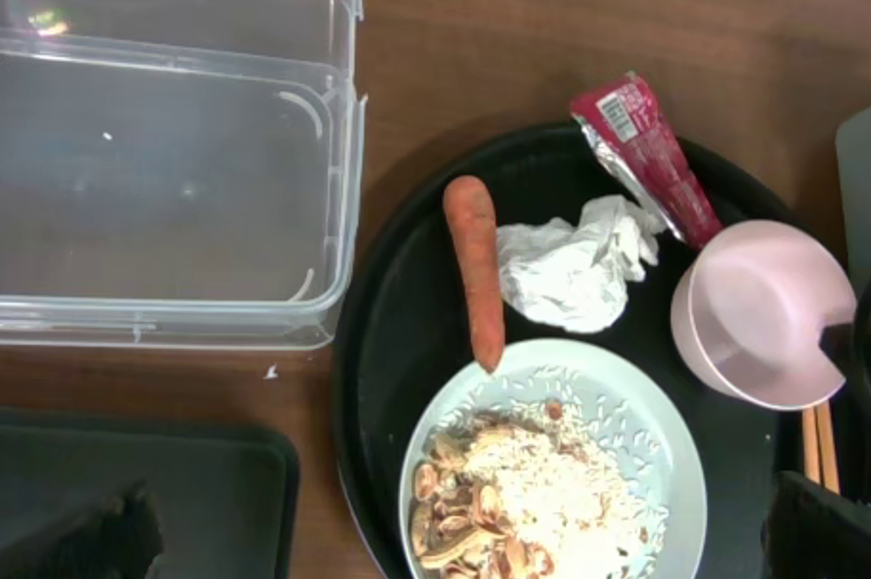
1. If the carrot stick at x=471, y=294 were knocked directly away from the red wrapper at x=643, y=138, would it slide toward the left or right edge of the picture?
left
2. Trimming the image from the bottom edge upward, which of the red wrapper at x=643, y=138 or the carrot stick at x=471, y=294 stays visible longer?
the red wrapper
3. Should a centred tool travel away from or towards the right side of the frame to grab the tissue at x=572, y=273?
towards
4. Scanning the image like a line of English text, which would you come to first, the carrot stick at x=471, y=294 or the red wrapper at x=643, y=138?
the carrot stick
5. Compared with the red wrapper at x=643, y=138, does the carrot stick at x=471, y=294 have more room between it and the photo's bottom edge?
no
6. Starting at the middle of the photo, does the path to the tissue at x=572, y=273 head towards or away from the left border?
away from
